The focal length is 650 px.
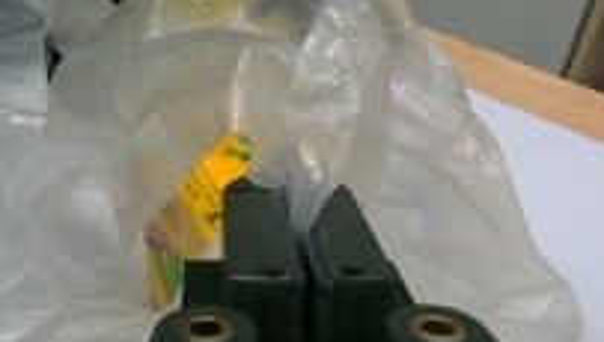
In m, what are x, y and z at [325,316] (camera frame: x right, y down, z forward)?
(0.003, 0.018, 0.080)

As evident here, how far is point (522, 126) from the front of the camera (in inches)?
16.89

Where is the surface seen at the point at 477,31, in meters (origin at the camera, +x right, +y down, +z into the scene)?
(0.392, -0.317, 1.528)

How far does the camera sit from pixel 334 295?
0.08 meters

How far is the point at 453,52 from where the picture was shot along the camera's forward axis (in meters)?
0.54

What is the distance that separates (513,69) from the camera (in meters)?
0.52

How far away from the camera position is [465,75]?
1.663 feet

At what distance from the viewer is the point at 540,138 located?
0.42 meters

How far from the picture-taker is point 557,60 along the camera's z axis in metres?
1.48

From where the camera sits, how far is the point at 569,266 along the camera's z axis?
1.091ft

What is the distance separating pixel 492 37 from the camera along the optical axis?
1.52 meters
